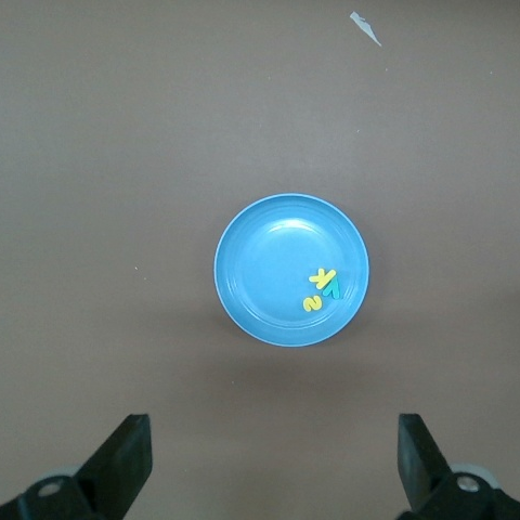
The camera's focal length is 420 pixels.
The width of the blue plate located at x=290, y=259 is twenty centimetres.
